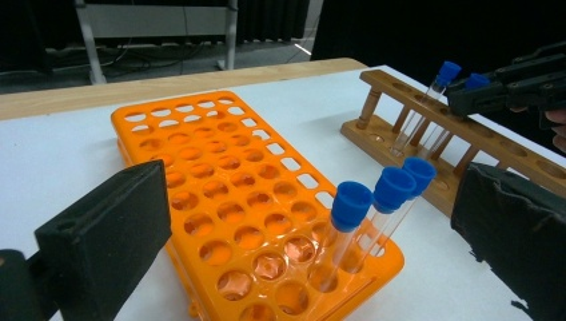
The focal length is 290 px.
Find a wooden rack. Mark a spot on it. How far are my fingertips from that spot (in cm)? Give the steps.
Where the fingertips would meet: pixel (307, 180), depth ~ 11.4 cm
Wooden rack: pixel (369, 130), depth ~ 37.4 cm
Forward = object depth - fingertip depth = 37.4 - 11.4 = 26.0 cm
Right of the fingertips ~ 10.1 cm
Down from the fingertips ~ -4.7 cm
Total distance = sqrt(forward**2 + right**2 + down**2) = sqrt(26.0**2 + 10.1**2 + (-4.7)**2) = 28.3 cm
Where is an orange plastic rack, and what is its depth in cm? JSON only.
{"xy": [250, 194], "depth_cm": 20.8}
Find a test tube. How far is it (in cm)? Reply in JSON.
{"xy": [354, 198], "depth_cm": 12.8}
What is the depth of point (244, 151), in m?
0.24
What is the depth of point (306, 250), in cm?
18.1
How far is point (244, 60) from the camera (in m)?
2.14
